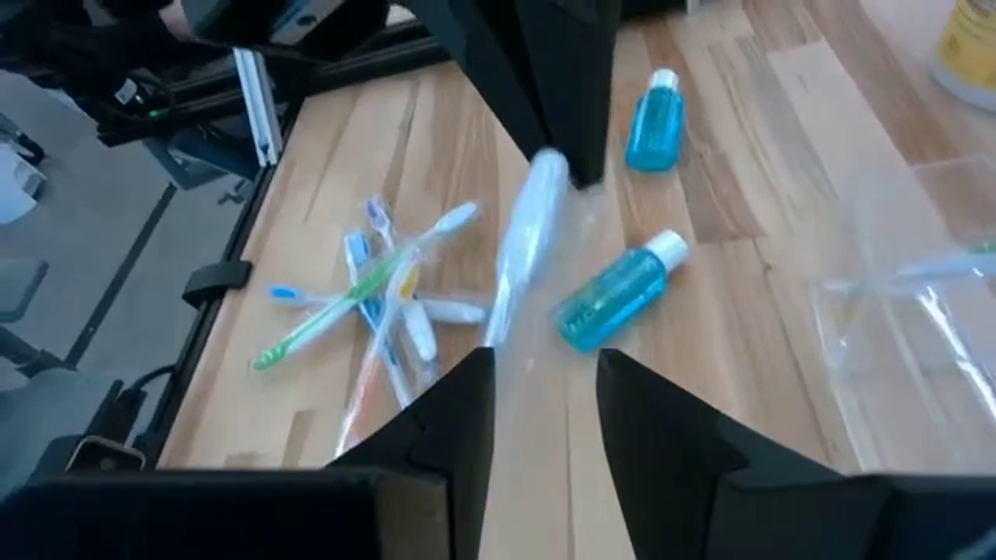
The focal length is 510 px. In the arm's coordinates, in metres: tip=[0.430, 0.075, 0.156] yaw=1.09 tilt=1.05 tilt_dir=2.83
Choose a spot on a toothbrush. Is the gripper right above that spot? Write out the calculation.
Toothbrush: at (461, 215)
Going straight down, the gripper lands at: (618, 534)
Offset right in the image ≈ -0.077 m
Offset up in the image ≈ 0.202 m
Image right, in the arm's axes = (cos(yaw), sin(yaw)) = (cos(1.09), sin(1.09)) = (0.462, 0.887)
Image up, in the arm's axes = (-sin(yaw), cos(yaw)) = (-0.887, 0.462)
Move = offset right × image right + offset up × image up = -0.077 × (0.462, 0.887) + 0.202 × (-0.887, 0.462) = (-0.215, 0.025) m
Target = tip + move = (0.430, 0.075) + (-0.215, 0.025) = (0.215, 0.100) m
Length of the move = √((-0.215)² + 0.025²) = 0.216 m
Lined up (within 0.02 m)? 0.216 ≥ 0.02, so no
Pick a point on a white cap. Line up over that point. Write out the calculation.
White cap: at (665, 246)
Going straight down, the gripper lands at: (618, 534)
Offset right in the image ≈ 0.051 m
Offset up in the image ≈ 0.148 m
Image right, in the arm's axes = (cos(yaw), sin(yaw)) = (cos(1.09), sin(1.09)) = (0.462, 0.887)
Image up, in the arm's axes = (-sin(yaw), cos(yaw)) = (-0.887, 0.462)
Move = offset right × image right + offset up × image up = 0.051 × (0.462, 0.887) + 0.148 × (-0.887, 0.462) = (-0.108, 0.114) m
Target = tip + move = (0.430, 0.075) + (-0.108, 0.114) = (0.322, 0.189) m
Length of the move = √((-0.108)² + 0.114²) = 0.157 m
Lined up already (within 0.02 m)? 0.157 ≥ 0.02, so no
